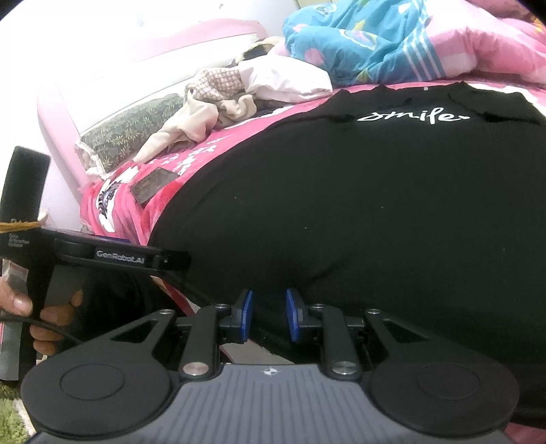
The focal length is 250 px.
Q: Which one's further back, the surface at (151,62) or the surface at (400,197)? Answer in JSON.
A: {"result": "surface at (151,62)"}
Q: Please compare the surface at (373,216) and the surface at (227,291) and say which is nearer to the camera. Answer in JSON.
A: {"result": "surface at (373,216)"}
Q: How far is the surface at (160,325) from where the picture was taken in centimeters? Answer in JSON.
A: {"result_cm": 7.6}
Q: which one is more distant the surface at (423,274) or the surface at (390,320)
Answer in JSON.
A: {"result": "surface at (423,274)"}
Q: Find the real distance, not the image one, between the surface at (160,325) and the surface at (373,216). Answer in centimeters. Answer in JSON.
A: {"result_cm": 13.3}
